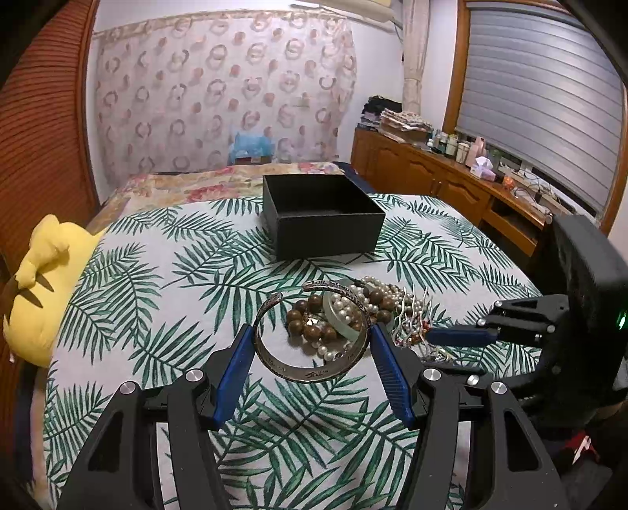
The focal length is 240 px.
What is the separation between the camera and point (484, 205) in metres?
1.051

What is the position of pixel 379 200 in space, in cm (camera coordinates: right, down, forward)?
(12.5, -12.6, 43.4)

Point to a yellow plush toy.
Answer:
(42, 283)

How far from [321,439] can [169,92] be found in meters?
2.215

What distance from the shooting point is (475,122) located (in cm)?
129.3

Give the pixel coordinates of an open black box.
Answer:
(322, 214)

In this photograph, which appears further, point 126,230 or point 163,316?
point 126,230

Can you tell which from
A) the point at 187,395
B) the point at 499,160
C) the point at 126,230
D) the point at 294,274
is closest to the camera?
the point at 187,395

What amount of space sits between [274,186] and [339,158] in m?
2.155

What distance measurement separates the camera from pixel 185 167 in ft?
5.740

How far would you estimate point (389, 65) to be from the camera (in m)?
1.653

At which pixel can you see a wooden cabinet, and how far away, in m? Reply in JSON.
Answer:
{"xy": [451, 184], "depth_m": 1.240}

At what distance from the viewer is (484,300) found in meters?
0.259

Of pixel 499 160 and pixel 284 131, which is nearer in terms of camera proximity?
pixel 499 160

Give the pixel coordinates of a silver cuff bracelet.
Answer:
[302,371]

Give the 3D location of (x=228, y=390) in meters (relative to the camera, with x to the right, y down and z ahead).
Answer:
(-0.031, 0.045, 0.076)

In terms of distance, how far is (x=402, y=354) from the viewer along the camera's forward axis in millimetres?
89

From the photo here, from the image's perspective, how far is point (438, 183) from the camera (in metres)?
1.329

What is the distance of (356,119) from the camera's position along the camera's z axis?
2.001 meters

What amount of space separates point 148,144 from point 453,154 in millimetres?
2441

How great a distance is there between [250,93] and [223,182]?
1.063m
